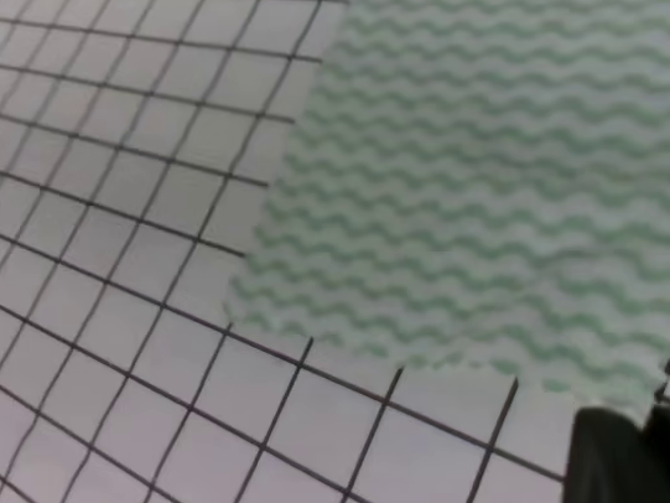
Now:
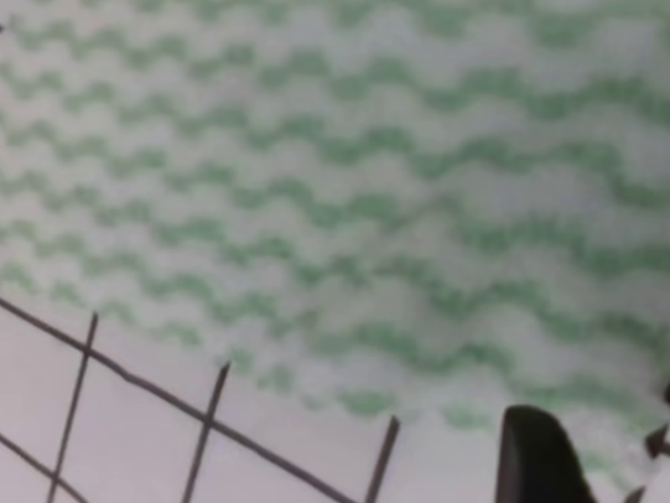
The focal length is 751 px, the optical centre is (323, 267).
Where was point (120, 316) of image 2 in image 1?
[332, 341]
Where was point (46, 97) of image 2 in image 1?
[297, 220]
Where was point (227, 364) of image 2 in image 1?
[402, 367]
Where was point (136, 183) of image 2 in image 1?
[354, 268]
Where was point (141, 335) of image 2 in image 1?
[345, 352]
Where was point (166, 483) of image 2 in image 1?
[350, 443]
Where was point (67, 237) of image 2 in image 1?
[298, 297]
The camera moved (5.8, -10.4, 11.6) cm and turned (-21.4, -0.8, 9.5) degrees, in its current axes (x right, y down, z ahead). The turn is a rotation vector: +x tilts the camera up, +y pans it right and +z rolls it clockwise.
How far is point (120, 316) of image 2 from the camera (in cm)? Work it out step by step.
Match in image 1: (332, 341)
Lens distortion: small
Without the rotation = (332, 341) rotated by (21.4, 0.8, -9.5) degrees = (332, 53)
Parallax in y = 53 - 316 = -263 px
Pixels from centre = 53 - 267 = -214 px
Depth = (focal length · move down - pixels from centre · move ahead) / parallax = (751 · (-10.4) - (-214) · 11.6) / (-263) = (-7810.4 - (-2482.4)) / (-263) = -5328 / (-263) = 20.3 cm
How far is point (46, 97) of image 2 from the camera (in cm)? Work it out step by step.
Match in image 1: (297, 220)
Lens distortion: small
Without the rotation = (297, 220) rotated by (21.4, 0.8, -9.5) degrees = (272, -77)
Parallax in x = 272 - 46 = 226 px
Pixels from centre = 272 - 323 = -51 px
Depth = (focal length · move right - pixels from centre · move ahead) / parallax = (751 · 5.8 - (-51) · 11.6) / 226 = (4355.8 - (-591.6)) / 226 = 4947.4 / 226 = 21.9 cm
